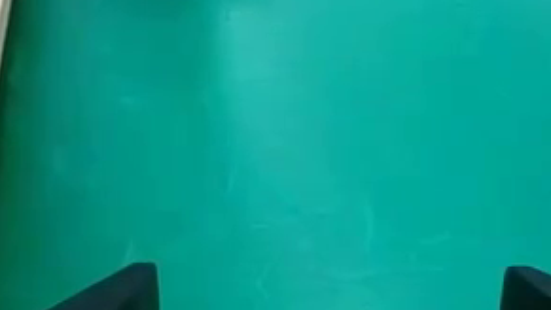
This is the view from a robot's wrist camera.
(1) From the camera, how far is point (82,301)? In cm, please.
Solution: ~9 centimeters
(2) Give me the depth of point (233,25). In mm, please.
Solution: ~486 millimeters
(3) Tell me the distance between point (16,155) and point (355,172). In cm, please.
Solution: ~22 centimeters
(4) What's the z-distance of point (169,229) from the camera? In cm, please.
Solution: ~36 centimeters
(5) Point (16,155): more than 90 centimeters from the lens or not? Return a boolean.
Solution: false
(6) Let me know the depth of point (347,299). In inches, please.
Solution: ~13 inches
